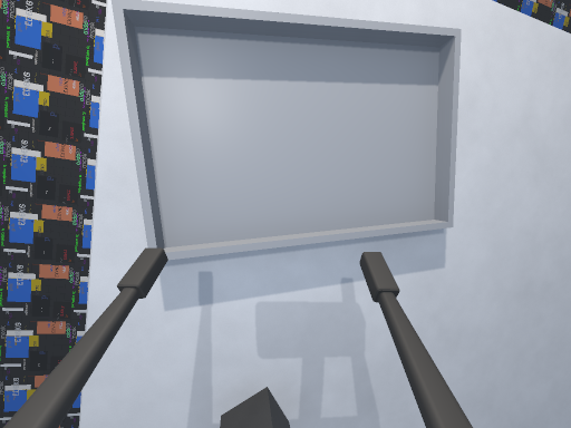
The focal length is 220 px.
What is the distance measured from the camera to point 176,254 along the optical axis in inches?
6.25

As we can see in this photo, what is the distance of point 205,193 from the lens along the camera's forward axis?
0.565 ft

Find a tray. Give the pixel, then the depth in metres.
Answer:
(286, 126), 0.178 metres

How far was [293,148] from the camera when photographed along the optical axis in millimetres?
182

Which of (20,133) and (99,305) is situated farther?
(20,133)

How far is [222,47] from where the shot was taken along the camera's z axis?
6.39 inches

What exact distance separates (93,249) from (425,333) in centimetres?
32.0

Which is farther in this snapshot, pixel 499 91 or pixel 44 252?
pixel 44 252

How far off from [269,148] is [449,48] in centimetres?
17.7

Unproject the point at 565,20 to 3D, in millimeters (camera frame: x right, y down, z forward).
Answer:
(1458, -1006, 1142)

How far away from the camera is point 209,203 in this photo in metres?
0.17

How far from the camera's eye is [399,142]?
0.656 feet

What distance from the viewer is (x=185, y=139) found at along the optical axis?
0.17m

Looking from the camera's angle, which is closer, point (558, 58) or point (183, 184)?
point (183, 184)

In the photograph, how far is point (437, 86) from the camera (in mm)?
201

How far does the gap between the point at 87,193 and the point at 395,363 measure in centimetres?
105.2

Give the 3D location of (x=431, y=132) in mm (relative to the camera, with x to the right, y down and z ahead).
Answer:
(136, -77, 205)

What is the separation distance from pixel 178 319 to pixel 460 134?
12.19 inches
